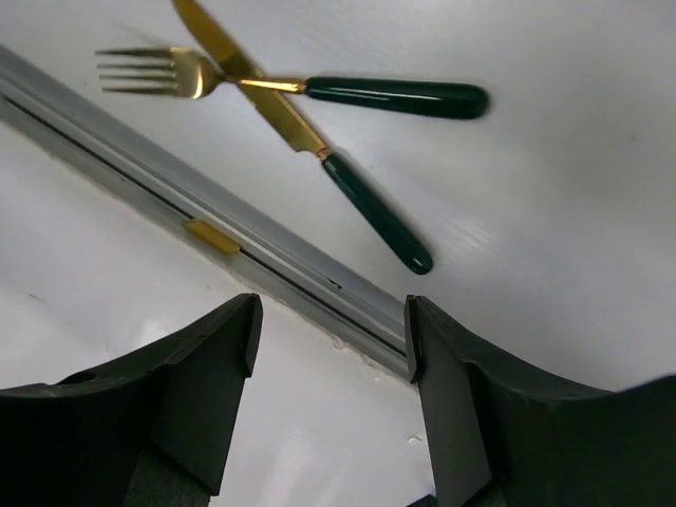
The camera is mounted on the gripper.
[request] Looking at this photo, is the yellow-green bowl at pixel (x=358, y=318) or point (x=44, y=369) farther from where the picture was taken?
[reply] not found
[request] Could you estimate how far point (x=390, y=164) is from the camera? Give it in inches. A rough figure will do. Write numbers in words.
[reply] eight inches
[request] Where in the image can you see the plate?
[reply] no plate in this image
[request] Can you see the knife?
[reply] yep
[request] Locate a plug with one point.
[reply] no plug in this image
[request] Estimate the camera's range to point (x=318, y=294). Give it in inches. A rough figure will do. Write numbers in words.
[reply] ten inches
